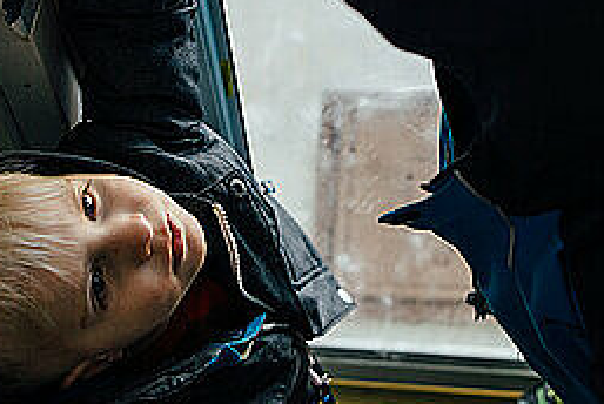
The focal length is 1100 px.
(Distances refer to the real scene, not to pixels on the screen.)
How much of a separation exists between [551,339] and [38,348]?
0.35 m

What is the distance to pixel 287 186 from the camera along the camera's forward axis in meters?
1.29

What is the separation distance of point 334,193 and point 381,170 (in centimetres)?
7

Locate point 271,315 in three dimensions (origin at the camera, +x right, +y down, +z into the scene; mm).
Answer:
(-27, 99, 971)

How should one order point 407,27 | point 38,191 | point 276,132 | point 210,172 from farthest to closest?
1. point 276,132
2. point 210,172
3. point 38,191
4. point 407,27

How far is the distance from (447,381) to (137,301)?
29.7 inches

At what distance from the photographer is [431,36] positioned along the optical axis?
484mm

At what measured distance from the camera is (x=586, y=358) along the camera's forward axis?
28.9 inches

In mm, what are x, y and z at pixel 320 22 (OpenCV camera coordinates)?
(19, -181, 1101)

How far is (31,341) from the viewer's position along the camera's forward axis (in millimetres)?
758

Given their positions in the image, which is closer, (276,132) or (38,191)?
(38,191)

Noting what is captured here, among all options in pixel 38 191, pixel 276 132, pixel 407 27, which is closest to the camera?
pixel 407 27

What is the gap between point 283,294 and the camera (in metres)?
0.95

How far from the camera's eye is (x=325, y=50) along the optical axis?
1.13 metres

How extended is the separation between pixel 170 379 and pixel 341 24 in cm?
42

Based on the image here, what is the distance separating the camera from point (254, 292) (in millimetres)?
937

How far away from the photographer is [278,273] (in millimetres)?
954

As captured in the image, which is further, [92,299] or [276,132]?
[276,132]

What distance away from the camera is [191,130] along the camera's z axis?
858 mm

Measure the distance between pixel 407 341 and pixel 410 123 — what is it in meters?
0.35

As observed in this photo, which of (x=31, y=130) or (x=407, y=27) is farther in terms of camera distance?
(x=31, y=130)

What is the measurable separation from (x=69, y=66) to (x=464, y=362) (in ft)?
2.51

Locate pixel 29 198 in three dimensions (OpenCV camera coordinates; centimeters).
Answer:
(-18, 0, 73)
